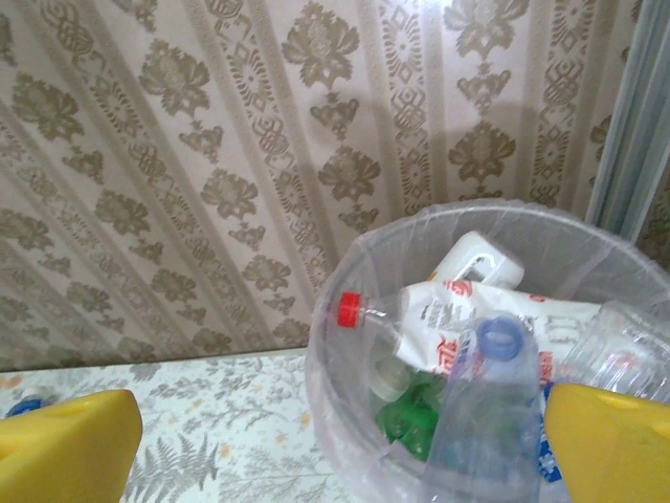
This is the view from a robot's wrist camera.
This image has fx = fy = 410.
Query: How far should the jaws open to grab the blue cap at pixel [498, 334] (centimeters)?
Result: 3 centimeters.
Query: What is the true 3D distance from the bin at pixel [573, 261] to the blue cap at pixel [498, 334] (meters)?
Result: 0.13 meters.
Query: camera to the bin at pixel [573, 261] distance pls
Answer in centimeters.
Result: 36 centimeters.
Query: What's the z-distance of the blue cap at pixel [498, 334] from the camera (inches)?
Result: 11 inches.
